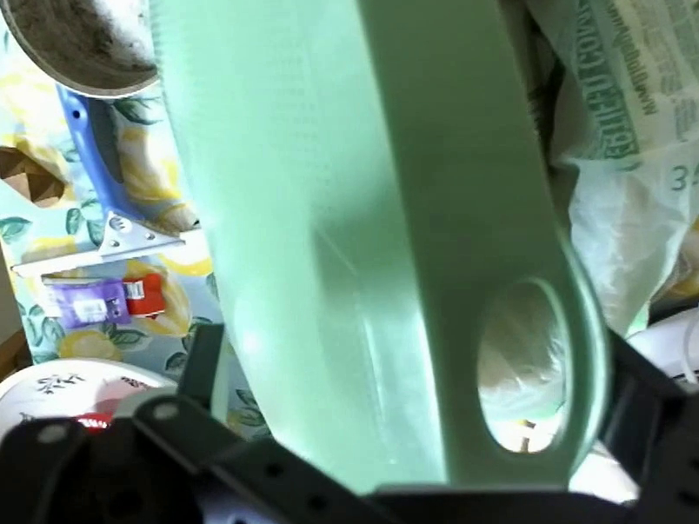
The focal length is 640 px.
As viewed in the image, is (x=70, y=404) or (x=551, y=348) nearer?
(x=551, y=348)

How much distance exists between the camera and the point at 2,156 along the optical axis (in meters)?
0.540

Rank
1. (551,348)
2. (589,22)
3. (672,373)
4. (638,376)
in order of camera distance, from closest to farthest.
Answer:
(638,376)
(589,22)
(551,348)
(672,373)

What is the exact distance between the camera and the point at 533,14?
30.0cm

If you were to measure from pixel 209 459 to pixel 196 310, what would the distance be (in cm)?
52.7

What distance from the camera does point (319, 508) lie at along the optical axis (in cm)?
8.4

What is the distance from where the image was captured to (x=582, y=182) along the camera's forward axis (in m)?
0.325

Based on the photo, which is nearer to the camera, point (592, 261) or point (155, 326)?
point (592, 261)

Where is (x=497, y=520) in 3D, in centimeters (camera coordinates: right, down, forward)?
(2.1, 3.6, 9.2)

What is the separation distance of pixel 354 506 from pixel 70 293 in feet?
1.873

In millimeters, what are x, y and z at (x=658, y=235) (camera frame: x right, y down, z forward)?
(144, -13, 317)

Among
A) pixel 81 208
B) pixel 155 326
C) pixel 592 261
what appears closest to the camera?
pixel 592 261

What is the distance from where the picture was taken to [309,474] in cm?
9.0

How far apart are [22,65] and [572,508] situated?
56.0cm

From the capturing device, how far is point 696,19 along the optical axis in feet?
0.930

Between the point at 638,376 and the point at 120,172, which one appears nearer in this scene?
the point at 638,376

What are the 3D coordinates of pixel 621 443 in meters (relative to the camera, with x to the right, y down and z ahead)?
(0.057, 0.039, 0.142)

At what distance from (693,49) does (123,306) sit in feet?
1.607

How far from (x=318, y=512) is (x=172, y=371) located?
589 mm

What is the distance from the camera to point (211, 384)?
125mm

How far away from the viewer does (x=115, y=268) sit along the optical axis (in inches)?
23.08

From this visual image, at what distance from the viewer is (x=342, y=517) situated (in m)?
0.082

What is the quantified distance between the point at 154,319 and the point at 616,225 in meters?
0.447
